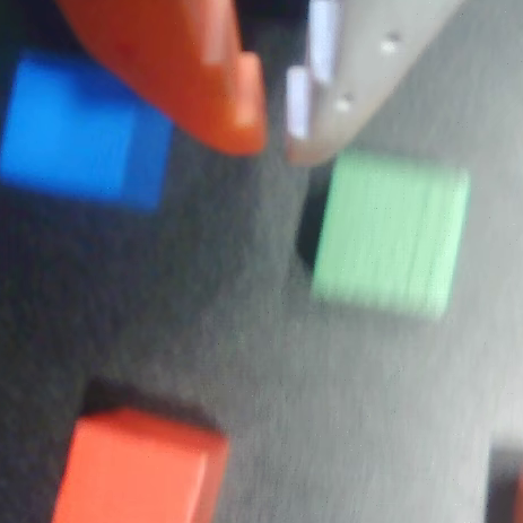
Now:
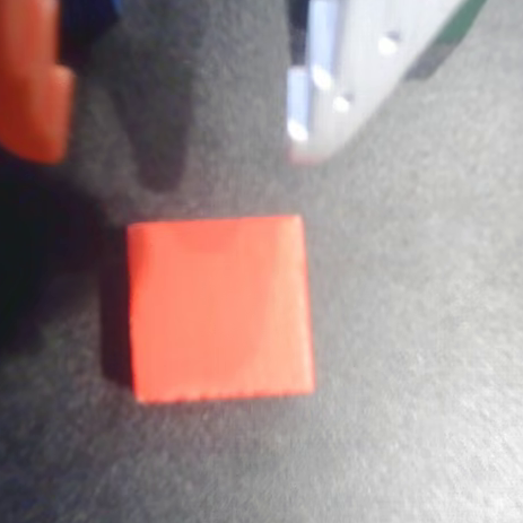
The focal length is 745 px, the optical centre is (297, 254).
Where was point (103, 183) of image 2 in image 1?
[115, 331]
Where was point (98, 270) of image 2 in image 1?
[93, 398]
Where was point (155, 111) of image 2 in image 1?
[171, 284]
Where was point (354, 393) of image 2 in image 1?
out of view
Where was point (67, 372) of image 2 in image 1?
[51, 464]
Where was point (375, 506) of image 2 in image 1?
out of view
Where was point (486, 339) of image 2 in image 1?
out of view
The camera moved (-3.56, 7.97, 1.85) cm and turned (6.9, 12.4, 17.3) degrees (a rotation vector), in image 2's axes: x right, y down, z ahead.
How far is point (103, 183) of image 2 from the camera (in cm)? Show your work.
Same point in image 1: (115, 331)
Lens distortion: small
With the camera's turn undone = (115, 331) rotated by (-6.9, -12.4, -17.3) degrees = (-23, 514)
Disparity in y = 514 − 183 = 331 px
Pixels from centre = 514 − 254 = 260 px
Depth = (focal length × move down − pixels from centre × move ahead) ÷ disparity = (745 × 7.97 − 260 × 1.85) ÷ 331 = (5937.65 − 481) ÷ 331 = 5456.65 ÷ 331 = 16.5 cm
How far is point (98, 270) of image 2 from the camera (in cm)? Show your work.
Same point in image 1: (93, 398)
Lens distortion: small
With the camera's turn undone = (93, 398) rotated by (-6.9, -12.4, -17.3) degrees = (-28, 597)
Disparity in y = 597 − 270 = 327 px
Pixels from centre = 597 − 254 = 343 px
Depth = (focal length × move down − pixels from centre × move ahead) ÷ disparity = (745 × 7.97 − 343 × 1.85) ÷ 327 = (5937.65 − 634.55) ÷ 327 = 5303.1 ÷ 327 = 16.2 cm
